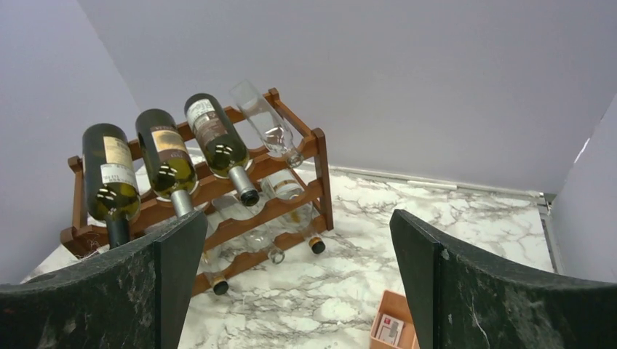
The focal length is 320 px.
### Could you estimate how far the green wine bottle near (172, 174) is from the gripper's fingertips in each direction? Please give signed x, y, z in inches, where the axes are x right, y up, z backward.
[-8.4, 0.8, -13.7]

